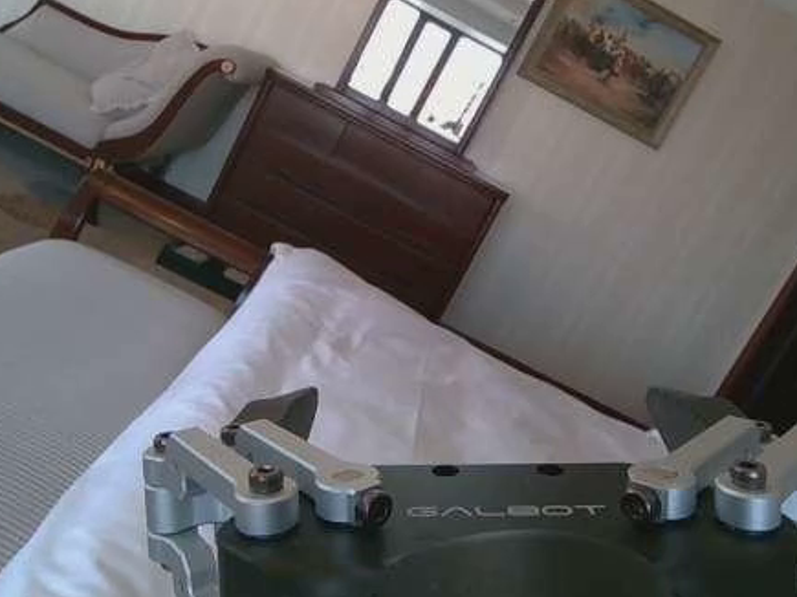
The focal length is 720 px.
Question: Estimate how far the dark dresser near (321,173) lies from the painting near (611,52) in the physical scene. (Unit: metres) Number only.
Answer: 1.5

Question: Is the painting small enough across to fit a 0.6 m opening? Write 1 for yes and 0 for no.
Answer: 0

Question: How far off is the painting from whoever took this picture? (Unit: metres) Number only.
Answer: 3.5

